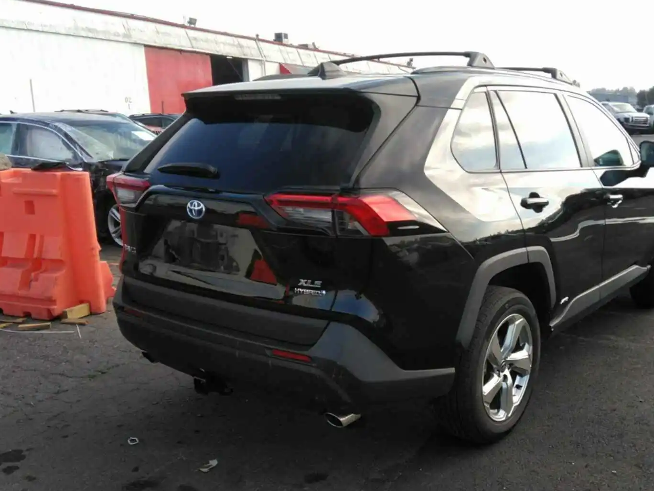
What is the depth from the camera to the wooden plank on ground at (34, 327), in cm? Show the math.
Opposite edges: (16, 328), (51, 325)
True size across the line of sight ≈ 27.2 cm
Apparent size = √((51 − 16)² + (328 − 325)²) = 35 px
Focal length ≈ 680 px
Depth = focal length × true size / apparent size = 680 × 27.2 / 35 = 528.5 cm
